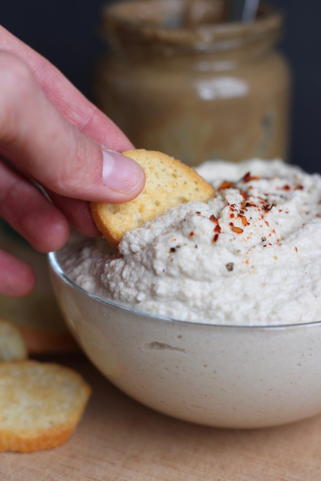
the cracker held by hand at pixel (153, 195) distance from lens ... 28.2 cm
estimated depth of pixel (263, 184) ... 30.6 cm
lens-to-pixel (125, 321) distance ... 26.3 cm
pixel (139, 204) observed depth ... 28.0 cm
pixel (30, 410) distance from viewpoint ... 29.8 cm
